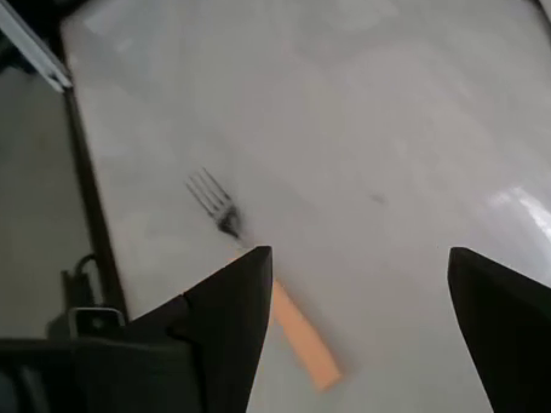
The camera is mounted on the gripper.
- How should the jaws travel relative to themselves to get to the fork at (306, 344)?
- 0.9 inches left, 5.0 inches down, 4.5 inches forward
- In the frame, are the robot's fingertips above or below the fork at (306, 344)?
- above
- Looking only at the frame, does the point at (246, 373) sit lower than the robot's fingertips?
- yes
